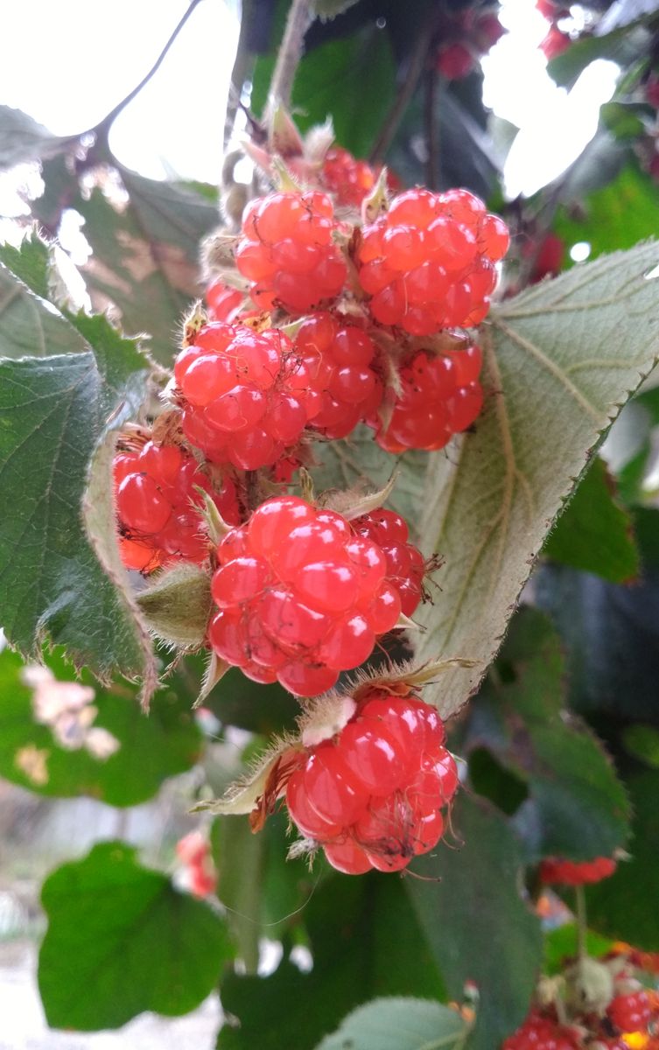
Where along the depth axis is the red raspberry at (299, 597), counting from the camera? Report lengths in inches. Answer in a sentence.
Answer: The distance between the lens and the red raspberry at (299, 597) is 3.1 in.
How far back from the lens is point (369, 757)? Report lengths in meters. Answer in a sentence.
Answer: In this image, the depth of point (369, 757) is roughly 0.082 m.
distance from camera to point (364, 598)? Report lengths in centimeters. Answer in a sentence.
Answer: From the viewpoint of this photo, point (364, 598) is 8.1 cm away.
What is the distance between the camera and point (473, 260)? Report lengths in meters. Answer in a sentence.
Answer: The depth of point (473, 260) is 0.097 m.
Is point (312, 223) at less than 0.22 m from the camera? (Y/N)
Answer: Y.
